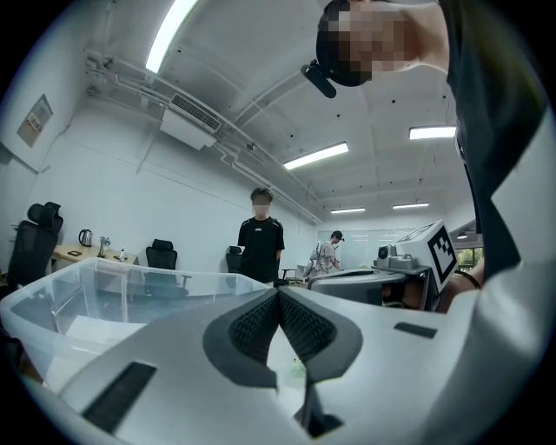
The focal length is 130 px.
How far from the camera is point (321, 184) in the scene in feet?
14.54

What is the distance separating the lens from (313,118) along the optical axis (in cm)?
207.7

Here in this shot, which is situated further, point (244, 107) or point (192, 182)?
point (192, 182)

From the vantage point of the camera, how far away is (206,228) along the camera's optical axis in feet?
7.80

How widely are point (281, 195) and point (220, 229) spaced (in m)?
1.99

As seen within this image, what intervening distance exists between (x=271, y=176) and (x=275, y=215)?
1.16m

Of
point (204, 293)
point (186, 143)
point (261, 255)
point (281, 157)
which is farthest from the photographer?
point (281, 157)

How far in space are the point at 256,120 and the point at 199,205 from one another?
79.72 inches

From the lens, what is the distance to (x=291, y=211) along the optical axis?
4644mm

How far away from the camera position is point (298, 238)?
4886mm

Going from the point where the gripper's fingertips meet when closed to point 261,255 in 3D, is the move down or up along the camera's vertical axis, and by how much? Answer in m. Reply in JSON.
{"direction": "down", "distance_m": 0.279}

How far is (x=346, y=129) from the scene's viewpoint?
7.182 feet

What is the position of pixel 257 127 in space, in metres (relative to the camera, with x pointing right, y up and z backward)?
(-0.434, 1.993, -2.377)

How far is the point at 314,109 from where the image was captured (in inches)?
73.92

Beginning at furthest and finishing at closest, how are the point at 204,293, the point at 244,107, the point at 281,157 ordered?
1. the point at 281,157
2. the point at 244,107
3. the point at 204,293

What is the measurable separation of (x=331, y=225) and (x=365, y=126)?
4.19 meters

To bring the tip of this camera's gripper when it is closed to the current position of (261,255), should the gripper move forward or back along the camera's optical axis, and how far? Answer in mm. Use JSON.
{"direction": "forward", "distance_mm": 1152}

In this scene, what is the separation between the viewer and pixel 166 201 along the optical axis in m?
1.81

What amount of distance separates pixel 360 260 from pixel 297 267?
7.935ft

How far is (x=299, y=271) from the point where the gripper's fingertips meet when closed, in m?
4.63

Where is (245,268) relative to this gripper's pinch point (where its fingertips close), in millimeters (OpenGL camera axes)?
(-349, -424, -1188)

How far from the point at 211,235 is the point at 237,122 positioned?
2.26 metres

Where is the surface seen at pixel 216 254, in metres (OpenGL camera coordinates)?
(-1.256, -0.653, -2.493)

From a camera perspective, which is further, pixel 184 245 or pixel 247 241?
pixel 184 245

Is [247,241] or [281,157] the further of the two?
[281,157]

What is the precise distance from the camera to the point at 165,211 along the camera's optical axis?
5.905 feet

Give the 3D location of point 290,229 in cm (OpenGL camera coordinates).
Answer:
(42.7, -26.5, -452.8)
